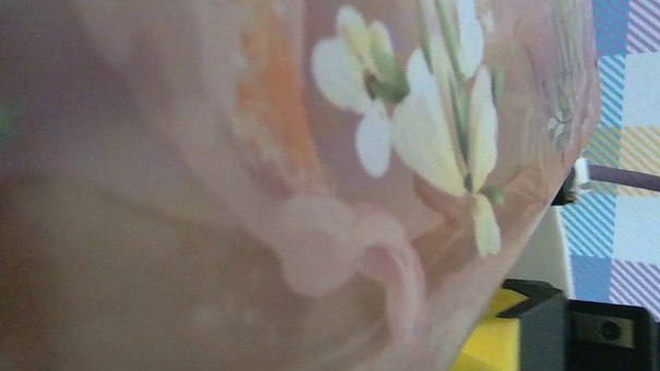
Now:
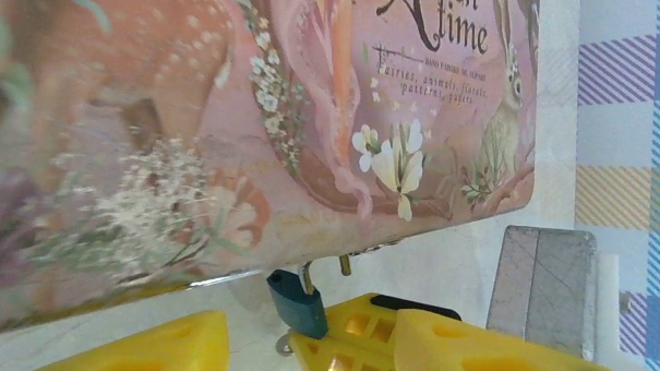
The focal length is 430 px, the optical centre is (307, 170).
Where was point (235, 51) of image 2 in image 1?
out of view
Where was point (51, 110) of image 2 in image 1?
out of view
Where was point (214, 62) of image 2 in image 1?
out of view
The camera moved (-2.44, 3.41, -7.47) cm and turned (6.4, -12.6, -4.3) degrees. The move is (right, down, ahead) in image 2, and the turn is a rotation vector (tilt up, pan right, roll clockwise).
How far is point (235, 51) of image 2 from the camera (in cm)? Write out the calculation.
In image 1: out of view, so can't triangulate
Depth: about 8.9 cm
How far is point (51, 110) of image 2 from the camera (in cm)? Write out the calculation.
In image 1: out of view, so can't triangulate
Depth: about 6.5 cm
